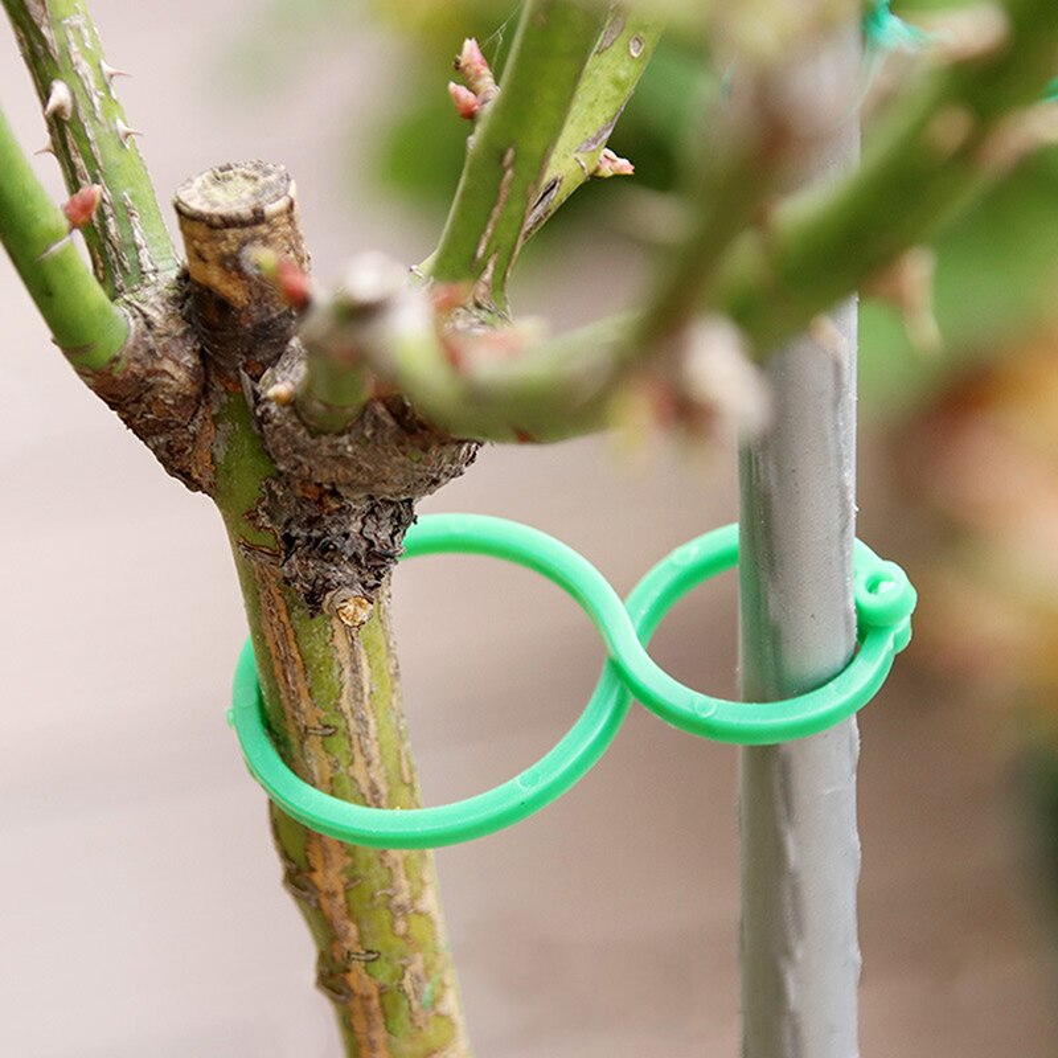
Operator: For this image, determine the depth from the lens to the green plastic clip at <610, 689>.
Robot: 7.3 inches
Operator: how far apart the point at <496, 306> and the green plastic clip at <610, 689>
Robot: 1.5 inches
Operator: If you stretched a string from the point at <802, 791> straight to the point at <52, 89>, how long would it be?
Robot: 3.0 inches
